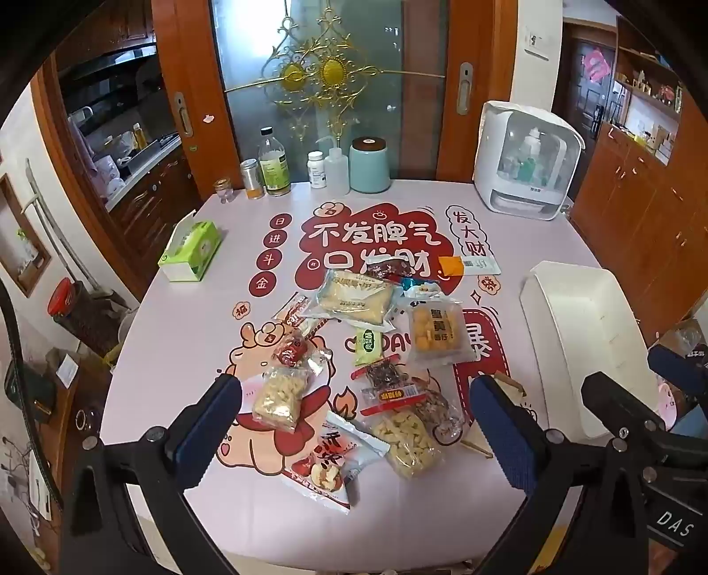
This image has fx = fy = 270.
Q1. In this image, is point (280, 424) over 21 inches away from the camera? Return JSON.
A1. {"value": false}

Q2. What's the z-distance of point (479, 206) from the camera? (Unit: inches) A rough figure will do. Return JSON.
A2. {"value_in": 25}

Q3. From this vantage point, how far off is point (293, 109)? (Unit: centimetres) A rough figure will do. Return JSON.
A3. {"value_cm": 60}

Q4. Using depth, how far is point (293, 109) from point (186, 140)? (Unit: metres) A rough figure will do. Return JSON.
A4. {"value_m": 0.36}

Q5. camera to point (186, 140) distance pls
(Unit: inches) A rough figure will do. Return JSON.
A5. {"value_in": 25}

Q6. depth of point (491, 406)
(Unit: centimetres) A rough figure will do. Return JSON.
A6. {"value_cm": 8}

